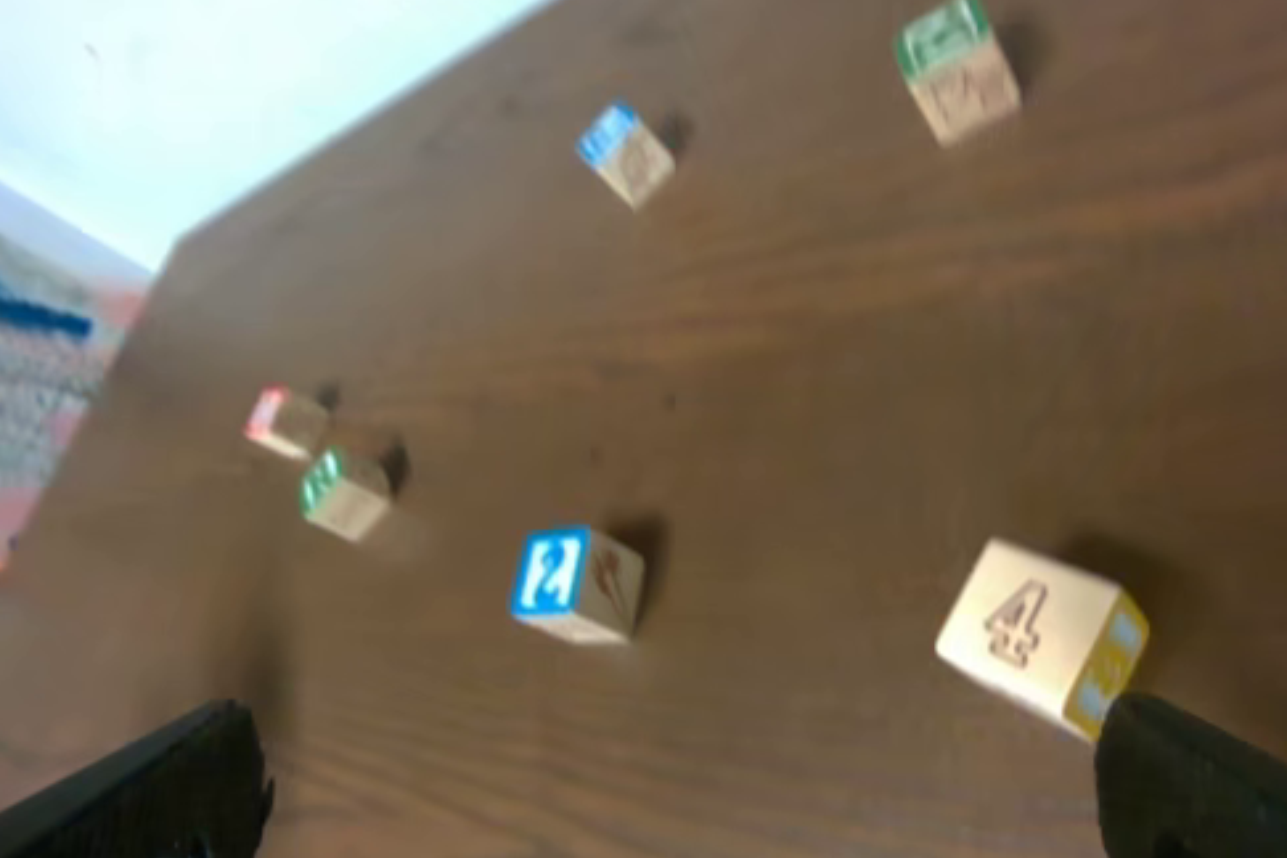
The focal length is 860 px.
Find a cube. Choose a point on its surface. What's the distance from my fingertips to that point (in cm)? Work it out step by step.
Where the fingertips would meet: pixel (665, 767), depth ≈ 9.5 cm
Cube: pixel (1042, 636), depth ≈ 18.2 cm
Ahead = object depth - fingertip depth = 18.2 - 9.5 = 8.7 cm
Right of the fingertips ≈ 8.0 cm
Down from the fingertips ≈ 0.4 cm
Total distance = √(ahead² + right² + down²) = √(8.7² + 8.0² + 0.4²) = 11.8 cm
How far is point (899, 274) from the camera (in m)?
0.29
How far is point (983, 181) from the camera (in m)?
0.29
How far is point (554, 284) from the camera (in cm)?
42.4
